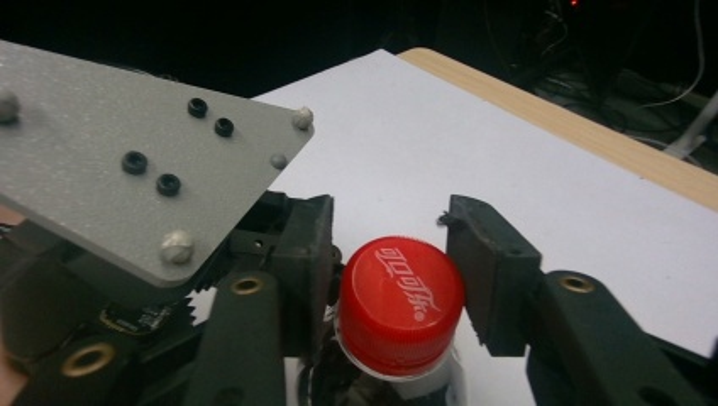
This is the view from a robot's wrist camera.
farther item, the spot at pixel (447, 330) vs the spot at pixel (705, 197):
spot at pixel (705, 197)
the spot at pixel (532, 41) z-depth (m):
1.76
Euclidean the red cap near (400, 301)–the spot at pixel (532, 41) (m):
2.04
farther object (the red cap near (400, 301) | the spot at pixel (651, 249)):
spot at pixel (651, 249)
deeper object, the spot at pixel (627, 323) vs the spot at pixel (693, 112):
spot at pixel (693, 112)
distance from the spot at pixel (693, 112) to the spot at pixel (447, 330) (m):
2.08
